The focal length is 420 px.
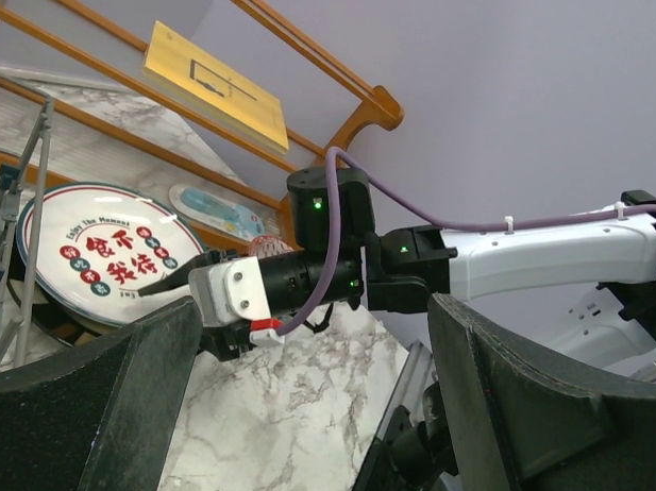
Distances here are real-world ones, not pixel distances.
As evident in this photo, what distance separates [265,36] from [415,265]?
2.087 feet

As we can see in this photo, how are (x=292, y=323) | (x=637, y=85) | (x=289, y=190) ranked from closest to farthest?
(x=292, y=323), (x=289, y=190), (x=637, y=85)

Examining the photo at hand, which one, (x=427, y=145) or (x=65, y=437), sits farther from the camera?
(x=427, y=145)

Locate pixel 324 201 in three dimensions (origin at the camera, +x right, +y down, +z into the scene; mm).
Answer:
(-2, -36, 340)

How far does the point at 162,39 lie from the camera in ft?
1.855

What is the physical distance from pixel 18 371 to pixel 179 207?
0.561 meters

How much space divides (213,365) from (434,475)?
0.302 meters

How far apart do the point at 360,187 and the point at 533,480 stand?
28.3cm

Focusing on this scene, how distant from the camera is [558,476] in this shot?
0.066 metres

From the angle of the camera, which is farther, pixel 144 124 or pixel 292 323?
pixel 144 124

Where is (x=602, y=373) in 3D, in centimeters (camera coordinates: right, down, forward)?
(5.3, 2.5, 7.8)

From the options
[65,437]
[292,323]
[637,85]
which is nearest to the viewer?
[65,437]

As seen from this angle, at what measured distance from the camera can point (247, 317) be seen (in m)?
0.295

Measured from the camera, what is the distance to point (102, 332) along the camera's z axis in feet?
1.222

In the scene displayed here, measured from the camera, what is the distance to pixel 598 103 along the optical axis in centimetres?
60.9

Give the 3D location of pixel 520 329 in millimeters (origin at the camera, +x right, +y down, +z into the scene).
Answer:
(348, 153, 742)

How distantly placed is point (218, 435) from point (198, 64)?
0.486 m

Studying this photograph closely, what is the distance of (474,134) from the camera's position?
687 millimetres

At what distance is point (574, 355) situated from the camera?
40.6cm

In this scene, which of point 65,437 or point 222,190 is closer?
point 65,437

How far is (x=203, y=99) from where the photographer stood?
53.7 cm

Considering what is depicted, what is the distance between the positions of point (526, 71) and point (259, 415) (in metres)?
0.620

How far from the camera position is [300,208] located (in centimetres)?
34.5
